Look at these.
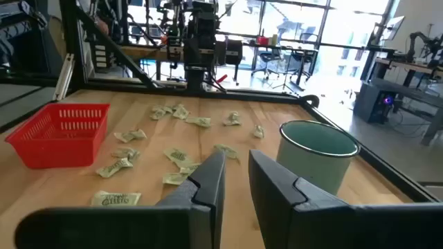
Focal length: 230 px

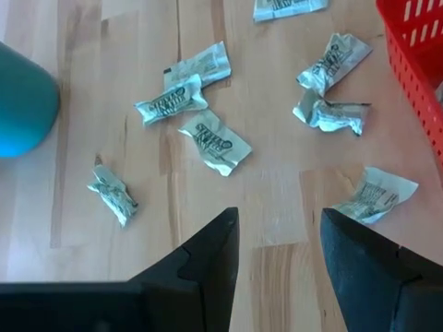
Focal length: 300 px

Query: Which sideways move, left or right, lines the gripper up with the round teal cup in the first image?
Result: right
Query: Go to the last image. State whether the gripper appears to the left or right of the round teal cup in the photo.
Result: right
